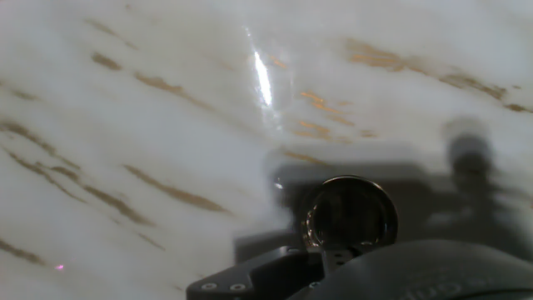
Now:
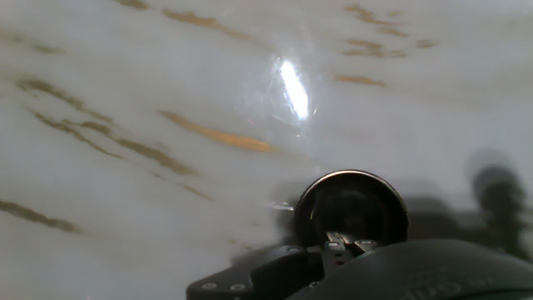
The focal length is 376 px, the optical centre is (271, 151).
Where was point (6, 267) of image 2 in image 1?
out of view
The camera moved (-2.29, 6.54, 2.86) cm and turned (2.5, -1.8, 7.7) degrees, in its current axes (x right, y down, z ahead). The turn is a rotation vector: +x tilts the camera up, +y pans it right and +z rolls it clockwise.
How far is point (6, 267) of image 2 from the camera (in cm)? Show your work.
Same point in image 1: out of view, so can't triangulate
Estimated depth: about 23.5 cm
